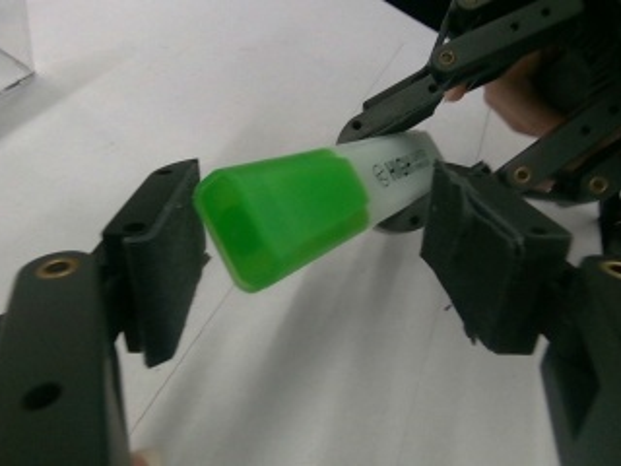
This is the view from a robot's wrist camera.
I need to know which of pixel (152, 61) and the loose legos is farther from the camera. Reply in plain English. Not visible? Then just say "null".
null
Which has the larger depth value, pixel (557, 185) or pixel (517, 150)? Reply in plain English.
Pixel (517, 150) is deeper.
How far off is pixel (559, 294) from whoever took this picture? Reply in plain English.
About 7.5 centimetres from the camera.
